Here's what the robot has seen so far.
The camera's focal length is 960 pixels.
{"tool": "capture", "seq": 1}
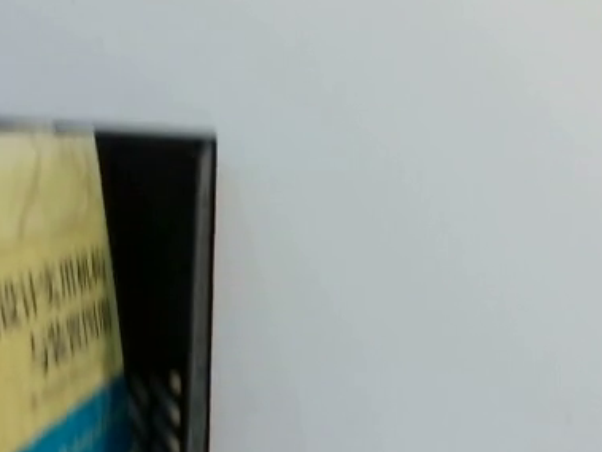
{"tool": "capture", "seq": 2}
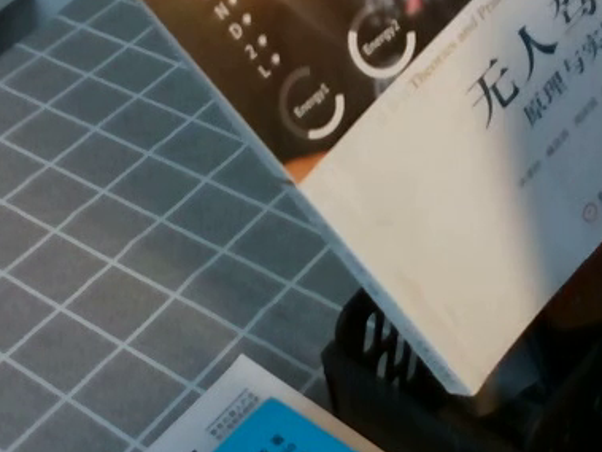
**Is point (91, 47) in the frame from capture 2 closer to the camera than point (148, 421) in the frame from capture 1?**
no

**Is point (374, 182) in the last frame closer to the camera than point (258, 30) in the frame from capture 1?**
yes

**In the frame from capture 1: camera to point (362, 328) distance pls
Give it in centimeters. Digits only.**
58.5

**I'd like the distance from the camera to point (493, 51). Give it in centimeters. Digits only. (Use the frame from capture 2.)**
29.8

